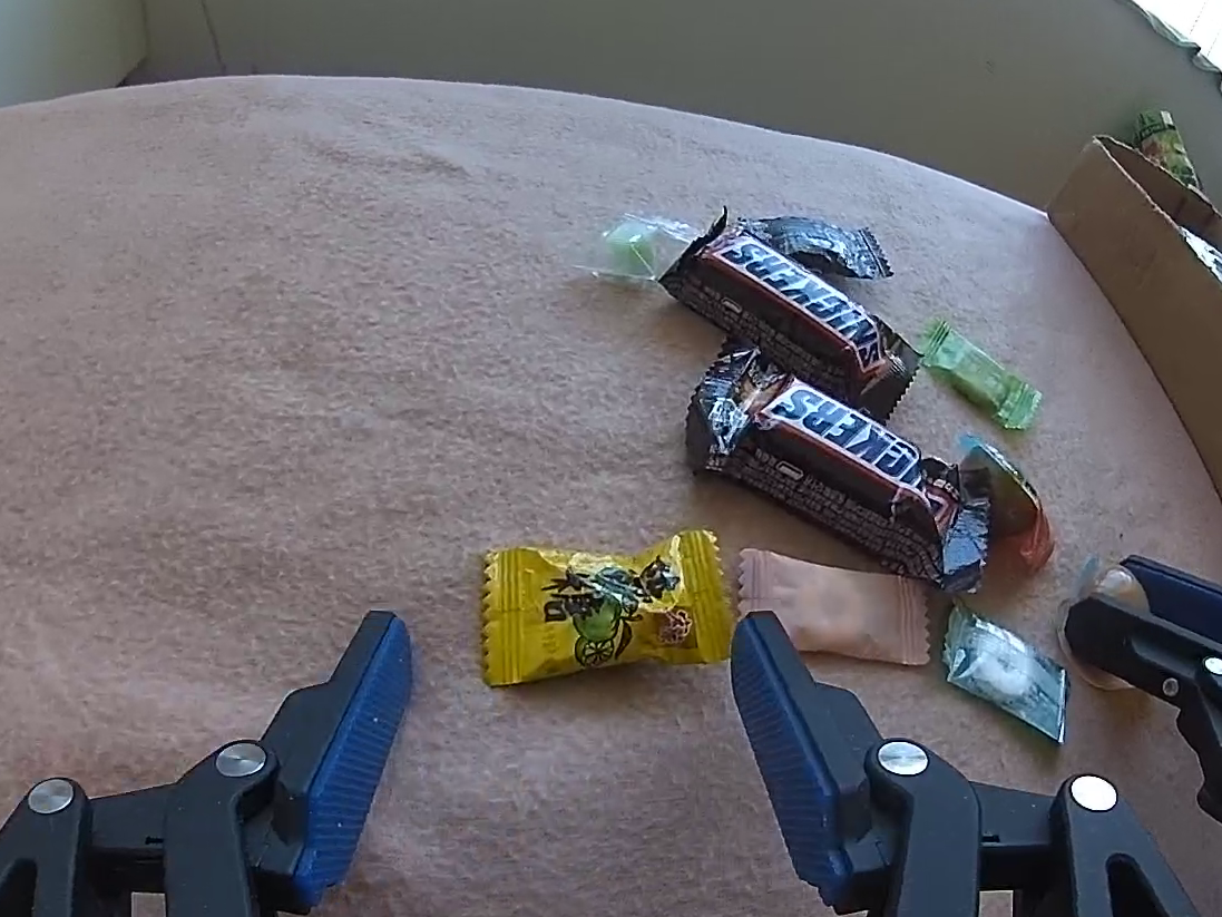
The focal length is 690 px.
(1) How long is it, the yellow candy packet?
Solution: around 47 millimeters
(2) Camera distance of the yellow candy packet?
Solution: The yellow candy packet sits about 125 millimeters away.
